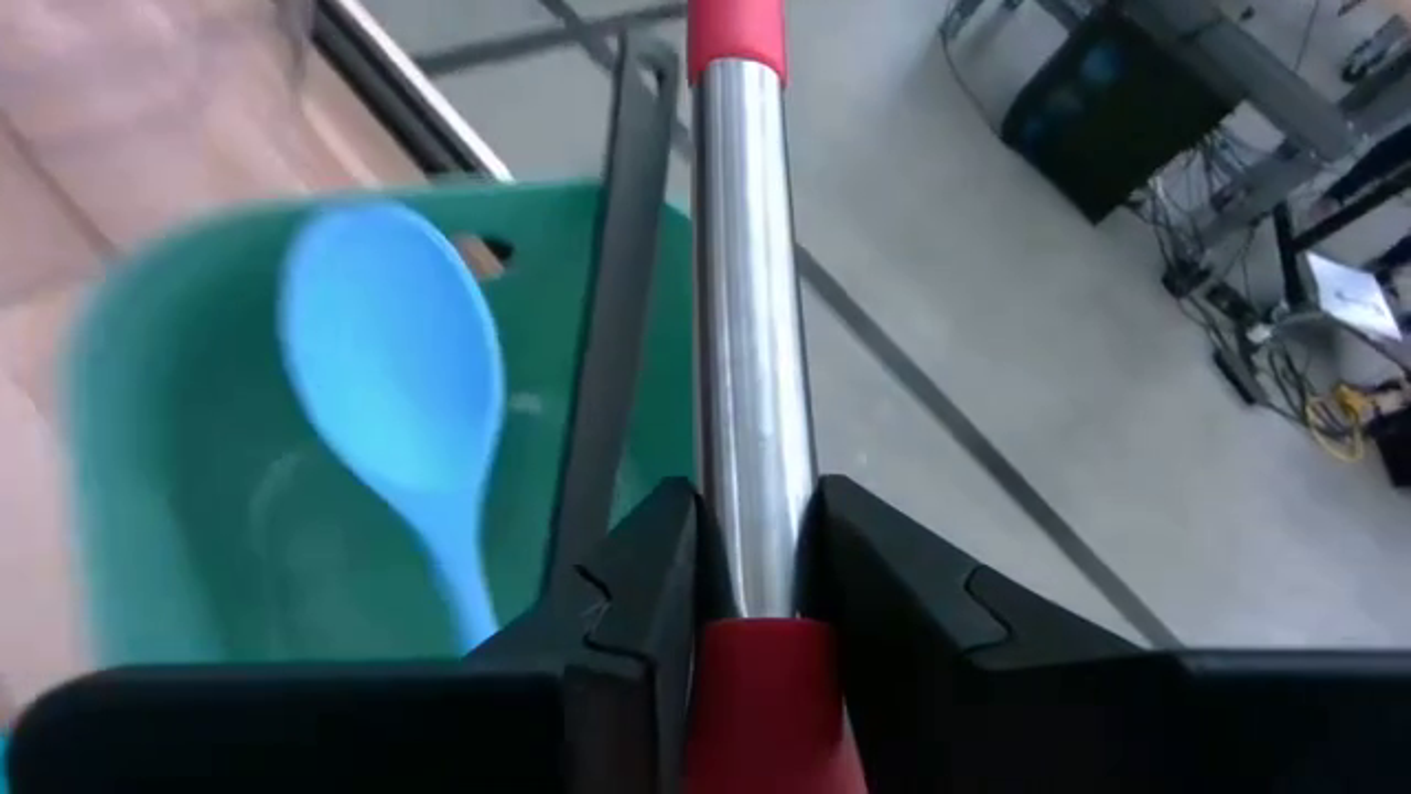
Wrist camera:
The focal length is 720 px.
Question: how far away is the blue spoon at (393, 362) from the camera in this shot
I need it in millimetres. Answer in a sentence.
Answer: The blue spoon at (393, 362) appears at a camera distance of 204 millimetres.

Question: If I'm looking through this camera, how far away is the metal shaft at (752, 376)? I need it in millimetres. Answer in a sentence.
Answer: Measured from the camera, the metal shaft at (752, 376) is 100 millimetres away.

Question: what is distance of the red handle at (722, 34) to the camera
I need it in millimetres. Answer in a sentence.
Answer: Relative to the camera, the red handle at (722, 34) sits at a depth of 125 millimetres.

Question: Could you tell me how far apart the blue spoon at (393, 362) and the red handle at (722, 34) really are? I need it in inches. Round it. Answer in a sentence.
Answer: The straight-line distance between the blue spoon at (393, 362) and the red handle at (722, 34) is 5 inches.

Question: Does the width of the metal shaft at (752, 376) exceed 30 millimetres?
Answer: No

